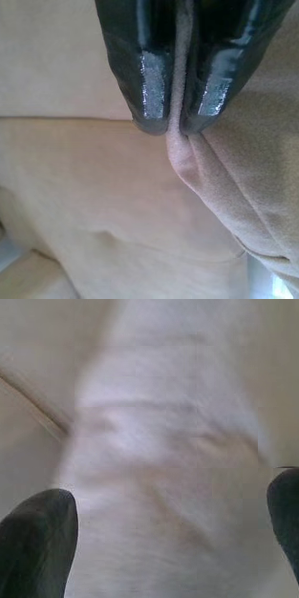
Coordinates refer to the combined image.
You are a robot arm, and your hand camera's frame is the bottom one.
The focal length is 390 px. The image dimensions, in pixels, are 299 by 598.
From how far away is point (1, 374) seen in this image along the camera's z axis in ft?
1.129

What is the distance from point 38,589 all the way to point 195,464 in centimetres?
5.6

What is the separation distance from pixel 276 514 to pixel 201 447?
26 mm

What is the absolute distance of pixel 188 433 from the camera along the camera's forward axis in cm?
10.9

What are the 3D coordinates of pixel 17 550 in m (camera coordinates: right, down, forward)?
(-0.024, 0.018, 0.069)

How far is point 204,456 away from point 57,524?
45mm

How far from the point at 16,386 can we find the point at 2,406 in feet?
0.084

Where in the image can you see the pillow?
[164,510]

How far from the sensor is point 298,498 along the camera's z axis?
0.092m

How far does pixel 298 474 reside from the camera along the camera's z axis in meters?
0.100

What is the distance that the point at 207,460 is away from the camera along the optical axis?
0.108m

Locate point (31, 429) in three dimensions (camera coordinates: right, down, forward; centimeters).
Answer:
(-10.0, -1.6, 32.5)

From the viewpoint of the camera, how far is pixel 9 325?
36.4cm

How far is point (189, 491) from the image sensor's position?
0.108m

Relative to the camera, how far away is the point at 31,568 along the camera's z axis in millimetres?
68
